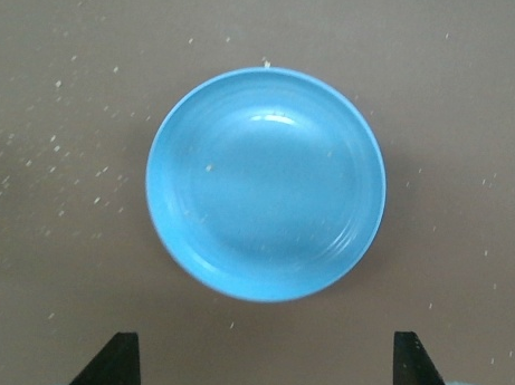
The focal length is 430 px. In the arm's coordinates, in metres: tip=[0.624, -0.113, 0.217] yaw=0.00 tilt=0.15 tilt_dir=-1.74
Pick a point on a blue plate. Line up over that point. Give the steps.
Blue plate: pixel (266, 199)
Where the gripper would land: (289, 191)
Offset right in the picture ≈ -0.021 m
Offset up in the picture ≈ -0.007 m
Picture right, in the arm's axes = (cos(yaw), sin(yaw)) = (cos(0.00), sin(0.00)) = (1.000, 0.000)
Picture up, in the arm's axes = (-sin(yaw), cos(yaw)) = (0.000, 1.000)
Move = offset right · picture right + offset up · picture up = -0.021 · (1.000, 0.000) + (-0.007) · (0.000, 1.000) = (-0.021, -0.007) m
Goal = tip + move = (0.624, -0.113) + (-0.021, -0.007) = (0.603, -0.120) m
Distance to move = √((-0.021)² + (-0.007)²) = 0.022 m
Lined up before the move (within 0.02 m)? 0.022 ≥ 0.02, so no
